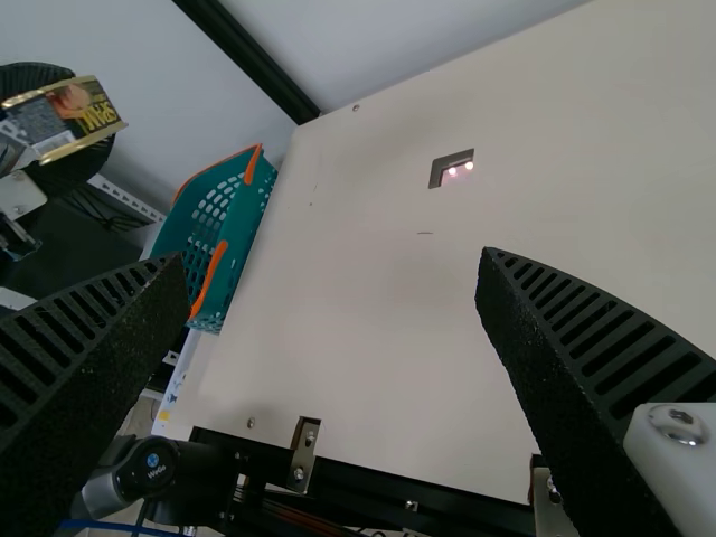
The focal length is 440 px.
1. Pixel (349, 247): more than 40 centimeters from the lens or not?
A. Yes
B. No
A
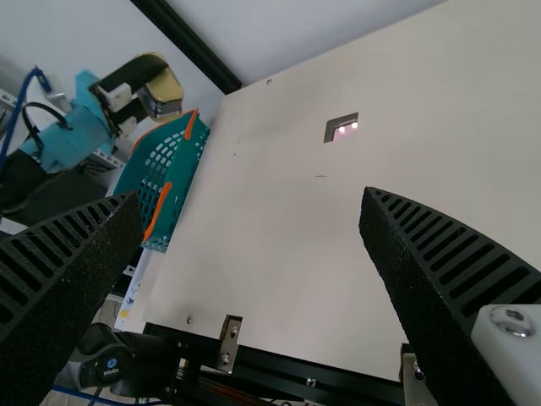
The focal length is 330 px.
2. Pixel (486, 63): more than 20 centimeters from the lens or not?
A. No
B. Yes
B
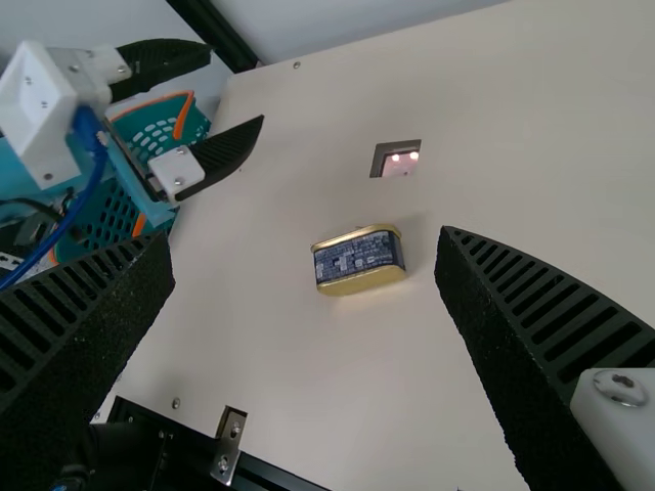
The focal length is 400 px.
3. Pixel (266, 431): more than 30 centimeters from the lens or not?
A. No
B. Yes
B
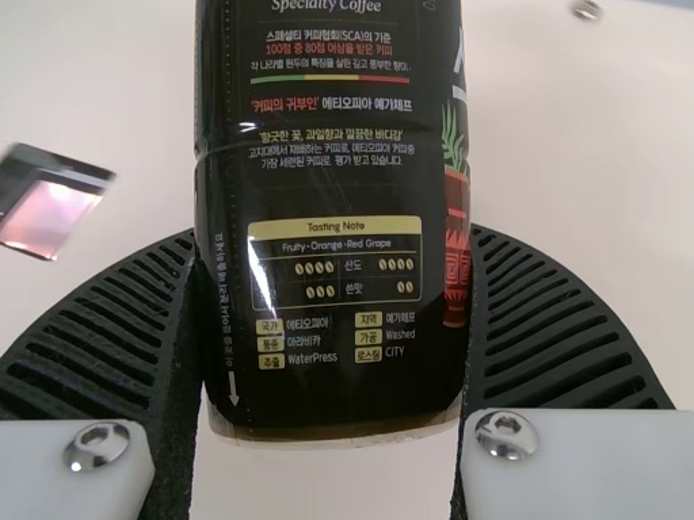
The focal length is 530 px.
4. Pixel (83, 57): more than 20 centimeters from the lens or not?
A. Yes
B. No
A
